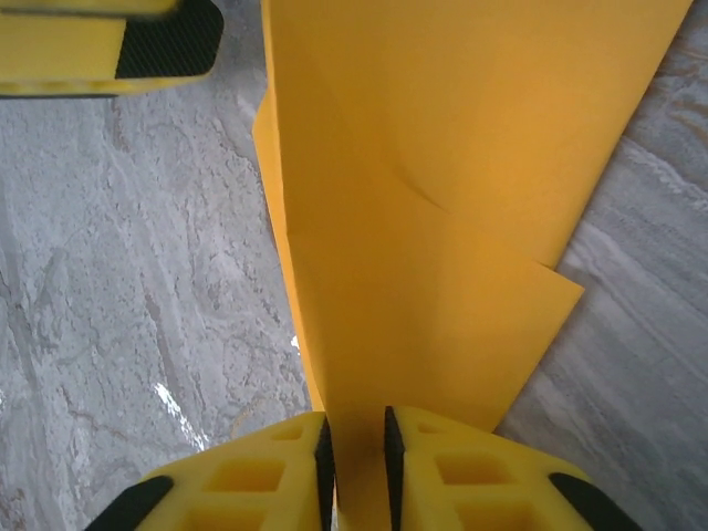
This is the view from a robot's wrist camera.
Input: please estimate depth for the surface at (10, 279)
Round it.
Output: around 20 centimetres
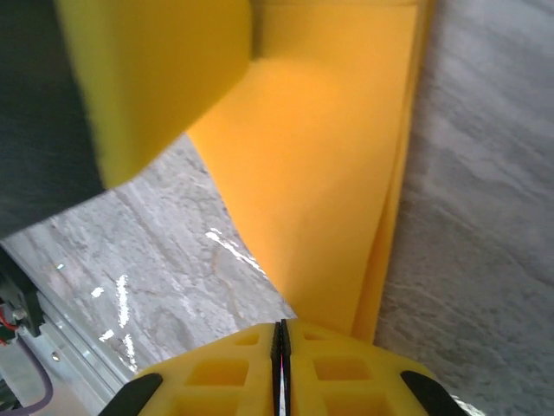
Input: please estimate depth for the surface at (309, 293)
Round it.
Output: around 9 centimetres
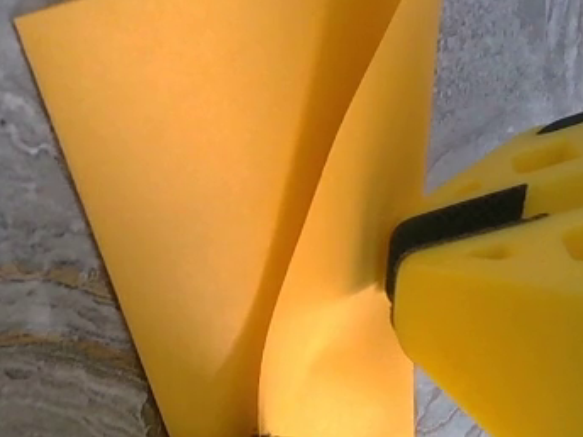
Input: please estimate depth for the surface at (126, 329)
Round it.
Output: around 8 centimetres
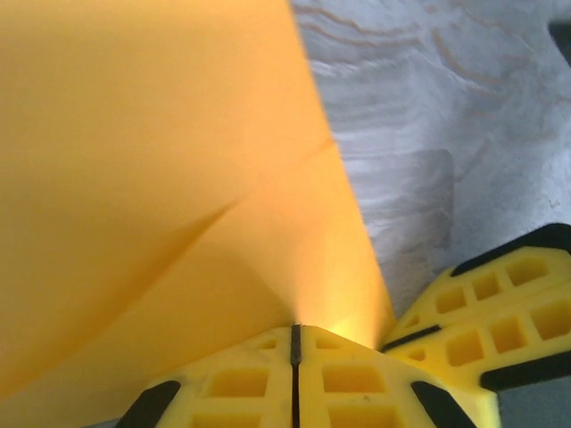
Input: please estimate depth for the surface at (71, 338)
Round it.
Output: around 6 centimetres
